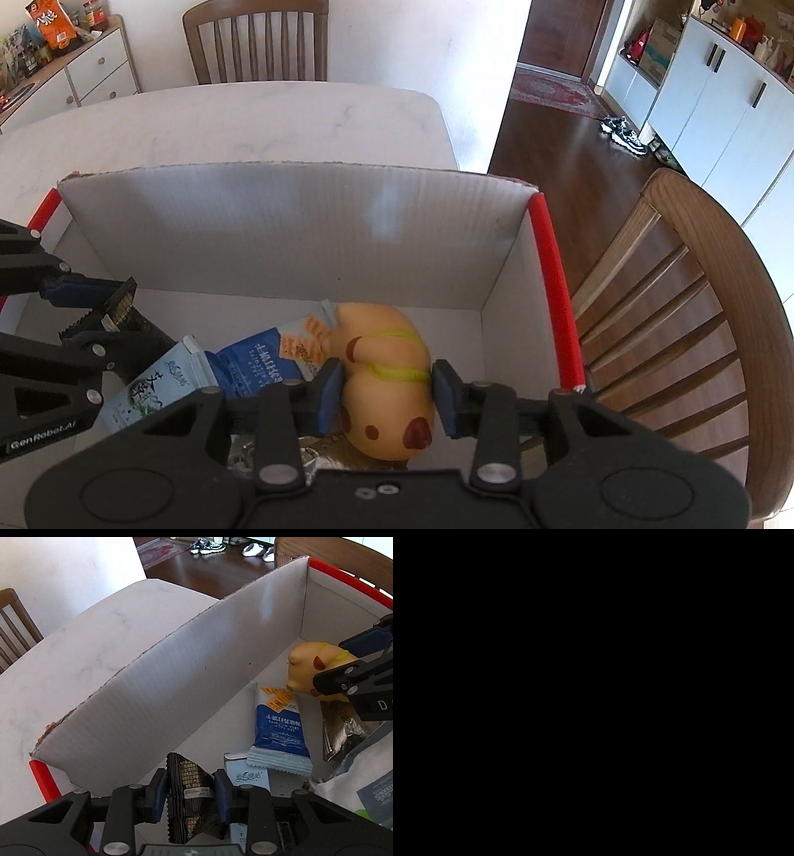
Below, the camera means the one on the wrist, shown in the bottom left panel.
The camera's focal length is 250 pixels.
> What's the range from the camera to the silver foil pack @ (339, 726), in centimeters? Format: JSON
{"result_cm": 17.0}
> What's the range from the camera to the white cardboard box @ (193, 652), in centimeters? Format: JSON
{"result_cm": 17.4}
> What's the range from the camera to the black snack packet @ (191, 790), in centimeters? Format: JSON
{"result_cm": 13.1}
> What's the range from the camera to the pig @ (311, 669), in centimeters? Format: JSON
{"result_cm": 17.9}
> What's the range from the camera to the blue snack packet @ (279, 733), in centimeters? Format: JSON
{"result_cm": 18.1}
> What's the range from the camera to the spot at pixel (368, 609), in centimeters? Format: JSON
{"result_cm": 17.3}
